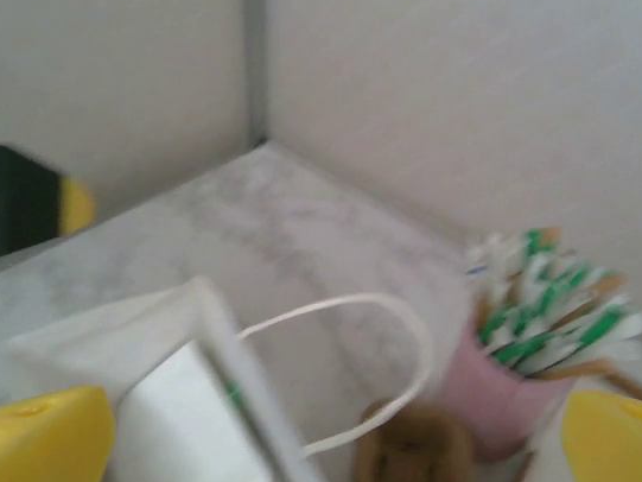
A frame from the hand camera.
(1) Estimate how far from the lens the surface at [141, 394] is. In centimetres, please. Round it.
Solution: 34 centimetres
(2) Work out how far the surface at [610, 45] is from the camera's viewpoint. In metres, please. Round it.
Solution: 0.49 metres
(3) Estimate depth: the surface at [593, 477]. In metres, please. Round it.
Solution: 0.08 metres
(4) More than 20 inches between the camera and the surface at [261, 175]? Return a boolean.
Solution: true
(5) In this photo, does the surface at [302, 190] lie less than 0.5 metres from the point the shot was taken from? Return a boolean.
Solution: false
